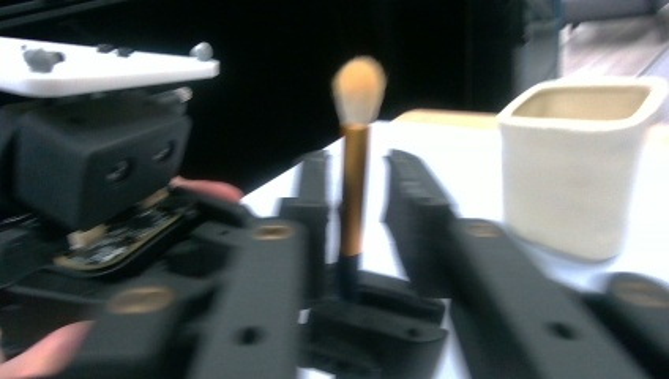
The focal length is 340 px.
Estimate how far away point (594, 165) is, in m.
0.203
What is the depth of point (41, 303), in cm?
8.6
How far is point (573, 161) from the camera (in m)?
0.210
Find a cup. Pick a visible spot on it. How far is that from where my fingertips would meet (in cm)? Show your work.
Where the fingertips would meet: pixel (361, 209), depth ≈ 11.2 cm
Cup: pixel (549, 146), depth ≈ 21.6 cm
Forward = object depth - fingertip depth = 21.6 - 11.2 = 10.4 cm
Right of the fingertips ≈ 12.8 cm
Down from the fingertips ≈ -3.4 cm
Distance = √(forward² + right² + down²) = √(10.4² + 12.8² + (-3.4)²) = 16.8 cm
